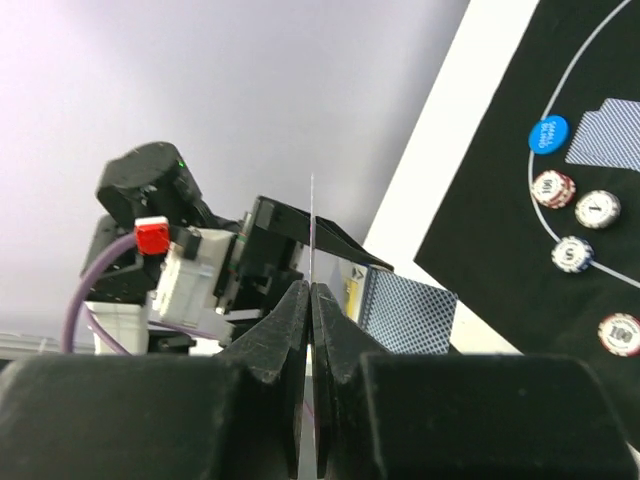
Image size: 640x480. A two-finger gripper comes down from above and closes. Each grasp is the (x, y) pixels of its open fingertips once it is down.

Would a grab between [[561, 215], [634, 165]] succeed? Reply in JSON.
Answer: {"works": false, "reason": "slips"}

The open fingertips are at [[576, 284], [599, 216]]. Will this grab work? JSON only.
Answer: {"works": false, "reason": "finger_hits_object"}

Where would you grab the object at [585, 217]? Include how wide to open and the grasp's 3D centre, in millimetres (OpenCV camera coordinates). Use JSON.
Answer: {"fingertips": [[584, 236], [620, 186]], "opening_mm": 61, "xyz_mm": [304, -28, 416]}

